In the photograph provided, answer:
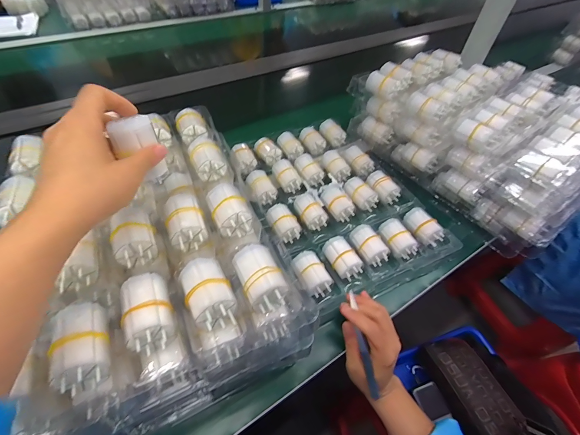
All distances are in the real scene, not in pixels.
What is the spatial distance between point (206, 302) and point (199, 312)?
0.033ft

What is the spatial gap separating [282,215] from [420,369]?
0.441m

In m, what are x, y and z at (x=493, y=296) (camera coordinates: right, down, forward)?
(0.864, 0.335, 1.258)

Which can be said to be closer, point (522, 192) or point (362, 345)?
point (362, 345)

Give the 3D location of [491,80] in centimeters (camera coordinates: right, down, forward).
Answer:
(41.1, -27.9, 60.4)

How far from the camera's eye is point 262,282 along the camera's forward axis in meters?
0.271

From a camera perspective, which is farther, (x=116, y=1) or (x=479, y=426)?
(x=116, y=1)

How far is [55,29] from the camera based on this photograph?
1253 mm

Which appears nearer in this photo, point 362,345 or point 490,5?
point 362,345

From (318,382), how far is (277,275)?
2.616 feet

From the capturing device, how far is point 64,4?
107.1 centimetres

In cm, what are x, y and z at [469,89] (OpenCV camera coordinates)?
(33.9, -24.1, 55.7)

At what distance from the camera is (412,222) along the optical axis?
495 millimetres

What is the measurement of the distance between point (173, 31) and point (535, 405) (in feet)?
5.270

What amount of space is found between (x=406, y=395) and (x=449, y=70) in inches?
25.93

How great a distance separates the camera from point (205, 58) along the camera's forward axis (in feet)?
4.388

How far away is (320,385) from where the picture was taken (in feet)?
2.993

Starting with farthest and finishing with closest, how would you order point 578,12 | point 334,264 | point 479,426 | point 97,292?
1. point 578,12
2. point 479,426
3. point 334,264
4. point 97,292

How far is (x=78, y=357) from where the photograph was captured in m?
0.219

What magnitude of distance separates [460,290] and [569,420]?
0.551 metres

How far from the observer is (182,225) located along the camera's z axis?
30.3cm

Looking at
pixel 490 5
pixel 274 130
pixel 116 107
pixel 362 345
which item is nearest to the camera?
pixel 116 107

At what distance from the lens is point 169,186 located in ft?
1.326
